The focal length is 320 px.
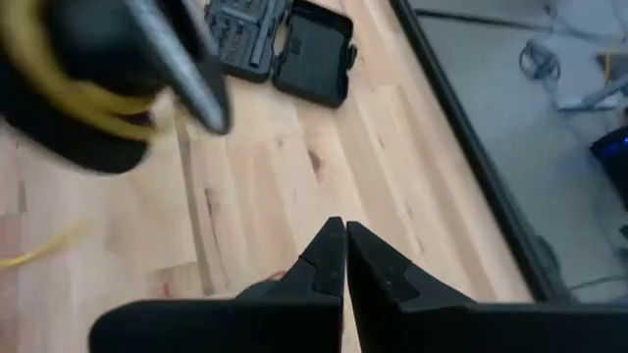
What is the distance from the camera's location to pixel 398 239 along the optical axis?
0.35 meters

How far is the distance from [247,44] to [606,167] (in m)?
2.49

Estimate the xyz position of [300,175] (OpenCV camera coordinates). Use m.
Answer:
(-0.015, -0.004, 0.339)

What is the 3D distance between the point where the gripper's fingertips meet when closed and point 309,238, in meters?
0.21

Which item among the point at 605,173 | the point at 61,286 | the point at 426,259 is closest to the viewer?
the point at 61,286

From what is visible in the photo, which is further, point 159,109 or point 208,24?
point 208,24

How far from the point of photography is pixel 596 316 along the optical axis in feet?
0.12

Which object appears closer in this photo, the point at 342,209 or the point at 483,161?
the point at 342,209

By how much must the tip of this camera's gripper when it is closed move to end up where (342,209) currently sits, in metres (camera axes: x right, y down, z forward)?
(0.019, 0.014, 0.230)

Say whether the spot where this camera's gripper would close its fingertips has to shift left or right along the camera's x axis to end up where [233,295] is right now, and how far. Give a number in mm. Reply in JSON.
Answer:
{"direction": "left", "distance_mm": 80}

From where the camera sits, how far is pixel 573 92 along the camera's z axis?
2.27m

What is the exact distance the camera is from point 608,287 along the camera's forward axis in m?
1.56

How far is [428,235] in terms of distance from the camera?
0.36m

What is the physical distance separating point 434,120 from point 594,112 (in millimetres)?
2592

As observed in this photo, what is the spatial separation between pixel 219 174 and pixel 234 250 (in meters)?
0.08

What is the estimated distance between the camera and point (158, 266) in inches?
10.19

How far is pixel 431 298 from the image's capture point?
0.06 meters

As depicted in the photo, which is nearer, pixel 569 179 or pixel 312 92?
pixel 312 92

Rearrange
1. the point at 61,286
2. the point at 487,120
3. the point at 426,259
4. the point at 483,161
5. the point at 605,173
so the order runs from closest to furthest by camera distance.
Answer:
the point at 61,286 → the point at 426,259 → the point at 483,161 → the point at 487,120 → the point at 605,173

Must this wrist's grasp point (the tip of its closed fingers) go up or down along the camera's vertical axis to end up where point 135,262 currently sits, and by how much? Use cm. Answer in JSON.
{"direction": "down", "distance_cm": 4.9}

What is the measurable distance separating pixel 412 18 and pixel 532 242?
1.222 feet

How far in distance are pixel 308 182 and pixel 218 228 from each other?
0.340 feet

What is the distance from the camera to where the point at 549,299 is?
36.5cm

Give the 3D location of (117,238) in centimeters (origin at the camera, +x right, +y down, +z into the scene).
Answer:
(-16.1, 4.9, 25.7)

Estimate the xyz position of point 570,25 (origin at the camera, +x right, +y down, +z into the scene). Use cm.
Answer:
(220.6, -132.3, 272.4)

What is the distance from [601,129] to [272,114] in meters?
2.74

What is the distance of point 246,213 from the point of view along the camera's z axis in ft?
0.99
